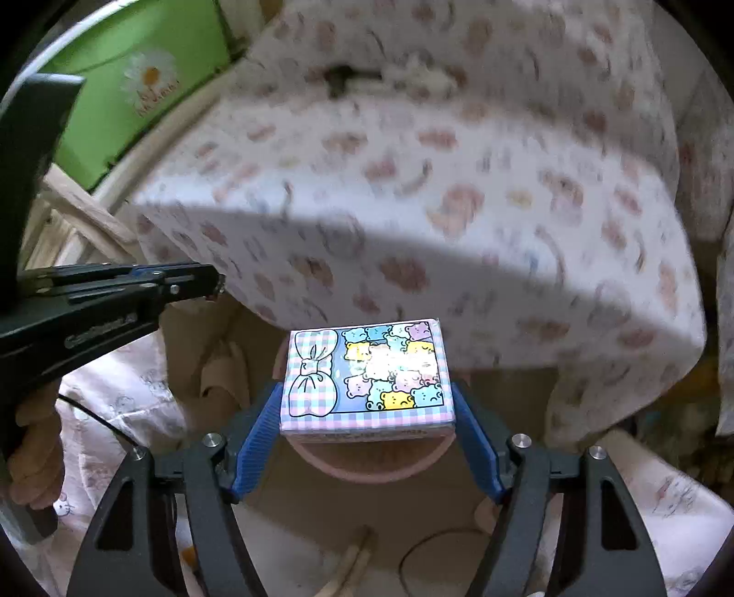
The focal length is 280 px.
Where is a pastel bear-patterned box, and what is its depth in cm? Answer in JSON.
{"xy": [365, 382], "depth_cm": 11.3}
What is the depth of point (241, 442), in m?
0.073
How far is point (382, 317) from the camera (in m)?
0.226
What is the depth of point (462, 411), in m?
0.095
